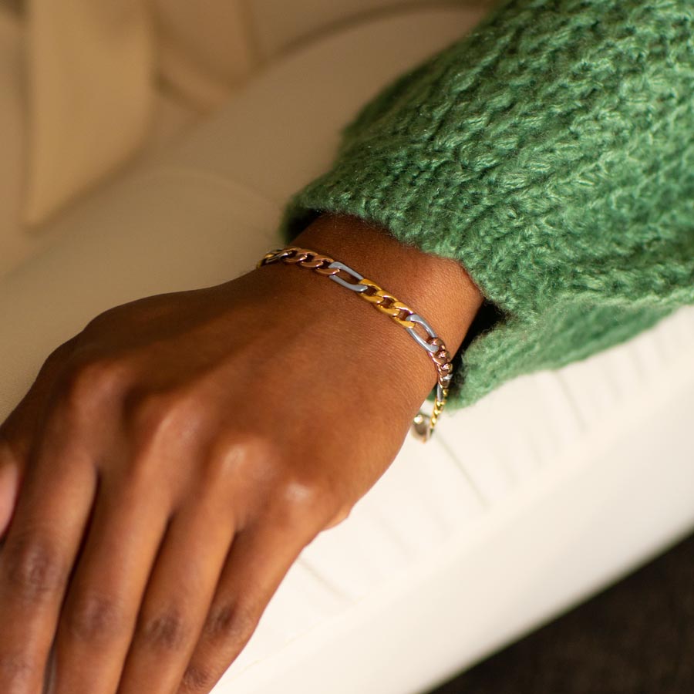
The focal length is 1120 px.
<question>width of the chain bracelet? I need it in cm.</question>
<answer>Approximately 0.5 cm</answer>
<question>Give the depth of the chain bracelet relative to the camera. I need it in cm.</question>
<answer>Approximately 30.7 cm</answer>
